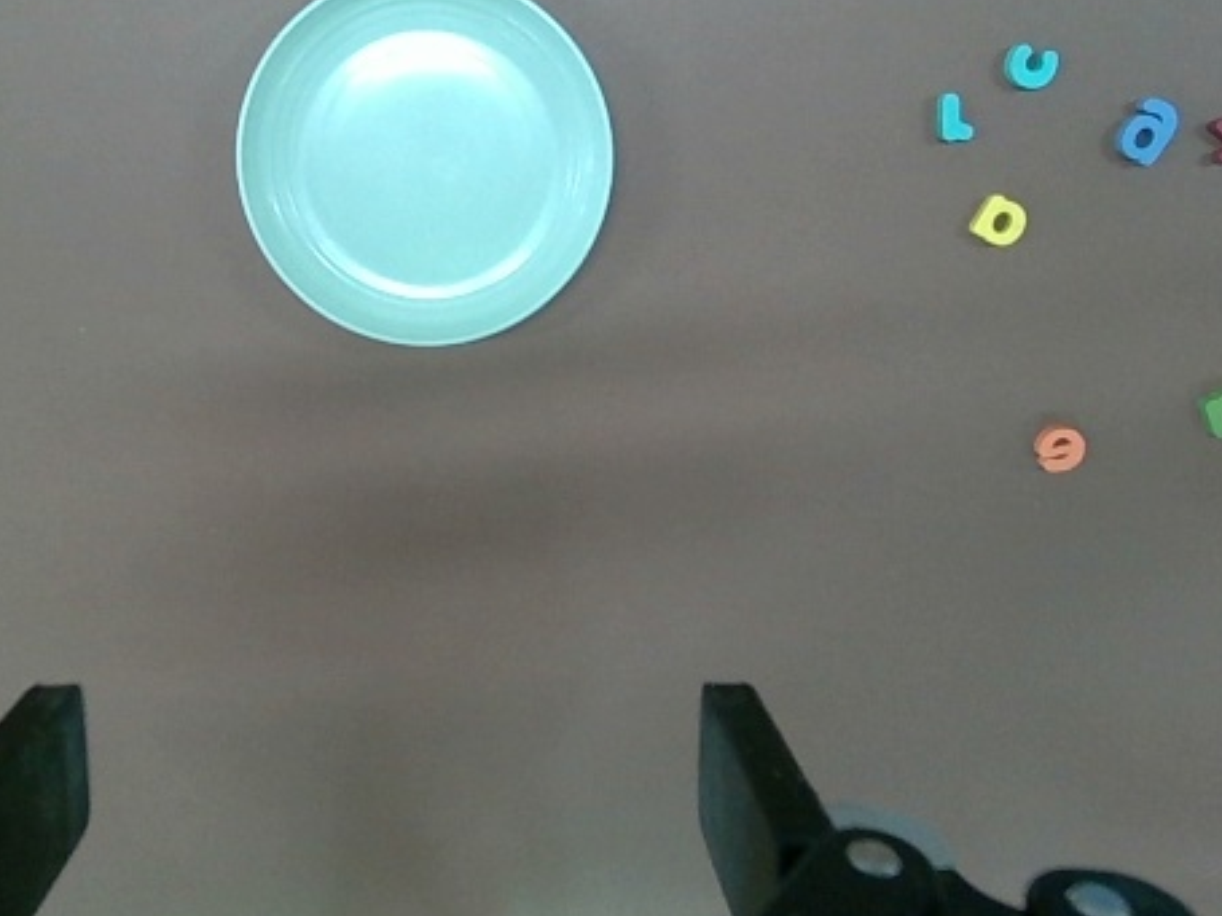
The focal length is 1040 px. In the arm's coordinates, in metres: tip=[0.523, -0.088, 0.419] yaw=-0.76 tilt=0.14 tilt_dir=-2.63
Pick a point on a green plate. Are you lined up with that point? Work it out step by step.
Green plate: pixel (428, 151)
Spot straight below the gripper: (474, 257)
Gap right in the picture ≈ -0.024 m
Gap up in the picture ≈ 0.057 m
Picture right, in the arm's axes = (cos(yaw), sin(yaw)) = (cos(-0.76), sin(-0.76)) = (0.725, -0.689)
Picture up, in the arm's axes = (-sin(yaw), cos(yaw)) = (0.689, 0.725)
Move = gap right × picture right + gap up × picture up = -0.024 × (0.725, -0.689) + 0.057 × (0.689, 0.725) = (0.022, 0.058) m
Goal = tip + move = (0.523, -0.088) + (0.022, 0.058) = (0.545, -0.030) m
Distance to move = √(0.022² + 0.058²) = 0.062 m
Lined up (within 0.02 m)? 0.062 ≥ 0.02, so no
